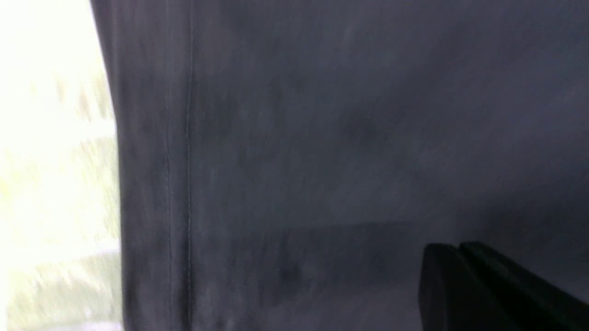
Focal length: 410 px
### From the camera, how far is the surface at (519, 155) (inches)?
about 5 inches

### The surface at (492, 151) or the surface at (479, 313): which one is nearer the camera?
the surface at (479, 313)

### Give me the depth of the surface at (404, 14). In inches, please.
about 5 inches

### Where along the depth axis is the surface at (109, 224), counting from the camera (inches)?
about 6 inches

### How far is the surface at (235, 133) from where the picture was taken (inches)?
about 5 inches

